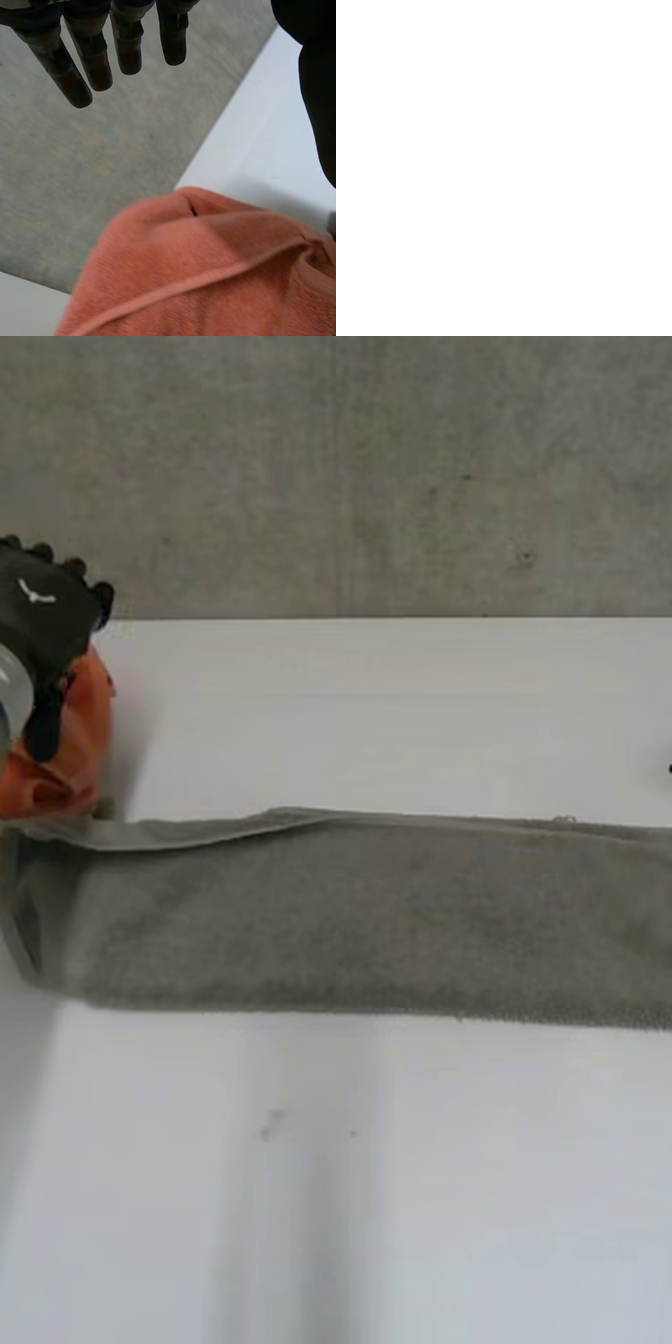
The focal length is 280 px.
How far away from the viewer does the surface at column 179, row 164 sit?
58.3 centimeters
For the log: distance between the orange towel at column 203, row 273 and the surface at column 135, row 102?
40.4 centimeters
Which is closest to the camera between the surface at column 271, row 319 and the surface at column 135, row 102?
the surface at column 271, row 319
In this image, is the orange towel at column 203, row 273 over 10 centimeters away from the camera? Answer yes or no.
yes
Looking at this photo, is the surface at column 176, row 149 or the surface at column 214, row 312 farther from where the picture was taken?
the surface at column 176, row 149
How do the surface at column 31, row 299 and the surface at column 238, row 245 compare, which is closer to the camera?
the surface at column 238, row 245
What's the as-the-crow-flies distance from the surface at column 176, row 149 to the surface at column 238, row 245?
38.7 centimeters
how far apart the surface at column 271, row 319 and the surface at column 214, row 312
3.8 centimeters
